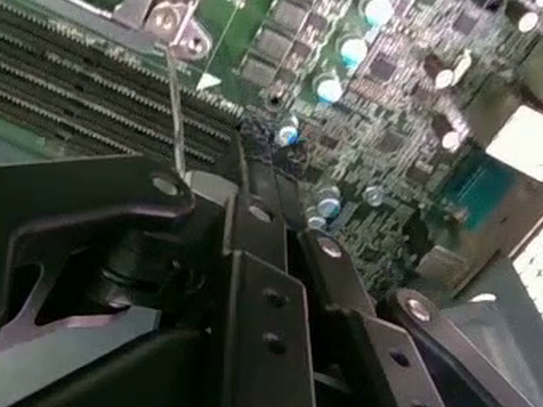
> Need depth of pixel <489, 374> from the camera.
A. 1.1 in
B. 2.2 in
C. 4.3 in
C. 4.3 in
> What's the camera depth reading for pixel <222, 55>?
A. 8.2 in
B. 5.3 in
A. 8.2 in
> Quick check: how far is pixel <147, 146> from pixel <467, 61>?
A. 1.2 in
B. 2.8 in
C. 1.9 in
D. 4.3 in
D. 4.3 in
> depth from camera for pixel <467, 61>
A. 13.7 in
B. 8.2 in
B. 8.2 in
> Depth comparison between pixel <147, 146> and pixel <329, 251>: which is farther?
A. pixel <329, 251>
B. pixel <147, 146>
B. pixel <147, 146>
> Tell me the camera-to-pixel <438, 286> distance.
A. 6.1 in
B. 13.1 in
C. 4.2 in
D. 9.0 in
D. 9.0 in
